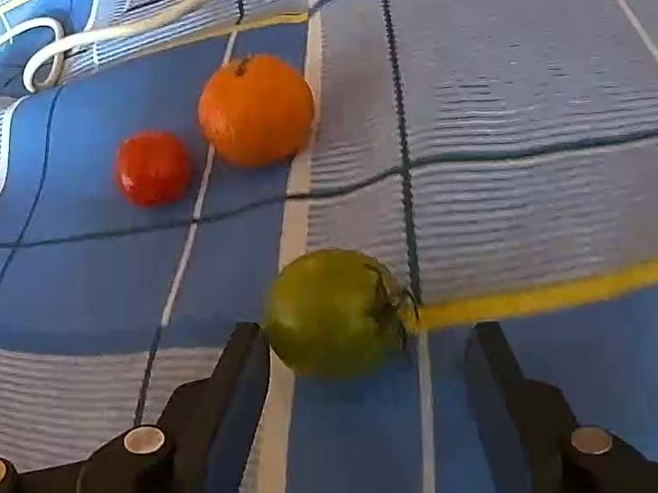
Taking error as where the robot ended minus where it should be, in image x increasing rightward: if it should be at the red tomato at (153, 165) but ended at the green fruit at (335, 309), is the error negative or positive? Positive
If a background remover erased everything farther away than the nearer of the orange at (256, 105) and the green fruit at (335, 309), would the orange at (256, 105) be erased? Yes
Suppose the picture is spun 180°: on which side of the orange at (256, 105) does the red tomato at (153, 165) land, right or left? Right
